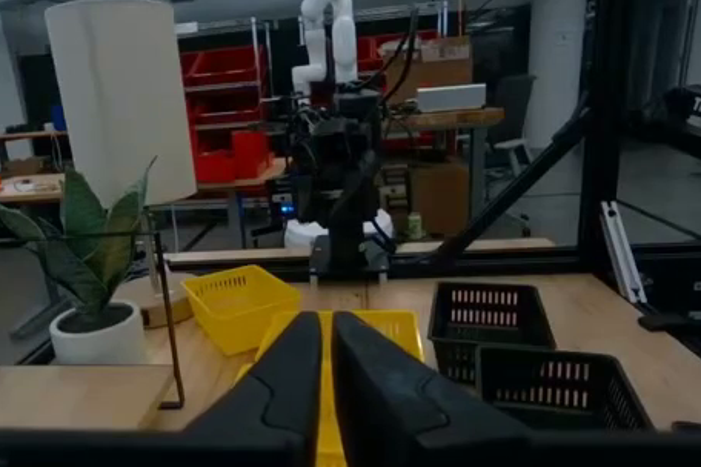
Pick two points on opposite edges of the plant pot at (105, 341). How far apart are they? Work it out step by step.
Actual size ≈ 9.6 cm
Opposite edges: (49, 332), (143, 332)
Size in pixels = 143 - 49 = 94 px
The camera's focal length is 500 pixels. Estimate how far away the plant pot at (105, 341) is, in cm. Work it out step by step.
Distance = focal length · actual size / size in pixels = 500 · 9.6 / 94 = 51.1 cm
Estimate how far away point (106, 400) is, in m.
0.442
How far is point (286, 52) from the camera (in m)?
4.315
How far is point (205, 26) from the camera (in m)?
4.317
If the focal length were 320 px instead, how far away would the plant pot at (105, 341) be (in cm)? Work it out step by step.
Distance = focal length · actual size / size in pixels = 320 · 9.6 / 94 = 32.7 cm
